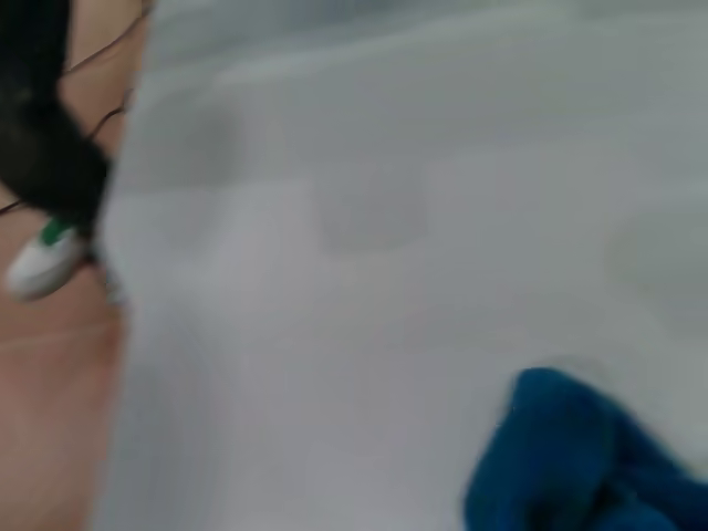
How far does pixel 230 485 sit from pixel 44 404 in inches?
45.71

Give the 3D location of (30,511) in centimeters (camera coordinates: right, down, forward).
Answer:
(-55.4, 40.9, 113.0)

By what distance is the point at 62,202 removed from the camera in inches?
39.69

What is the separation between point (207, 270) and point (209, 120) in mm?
90

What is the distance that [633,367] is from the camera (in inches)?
8.54

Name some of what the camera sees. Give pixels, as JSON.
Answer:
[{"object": "rag", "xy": [575, 470]}]

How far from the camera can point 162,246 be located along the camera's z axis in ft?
0.96

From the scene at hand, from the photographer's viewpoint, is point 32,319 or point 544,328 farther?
point 32,319

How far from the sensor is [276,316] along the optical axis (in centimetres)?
26.0

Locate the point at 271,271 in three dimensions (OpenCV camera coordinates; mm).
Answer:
(-37, 2, 272)

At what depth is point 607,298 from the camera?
0.23 m

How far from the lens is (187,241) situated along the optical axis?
291 mm

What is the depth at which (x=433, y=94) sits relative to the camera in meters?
0.30

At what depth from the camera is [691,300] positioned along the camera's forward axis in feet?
0.74

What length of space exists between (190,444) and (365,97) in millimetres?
172

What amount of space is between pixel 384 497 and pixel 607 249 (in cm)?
11.7

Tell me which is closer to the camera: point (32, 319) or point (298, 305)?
point (298, 305)
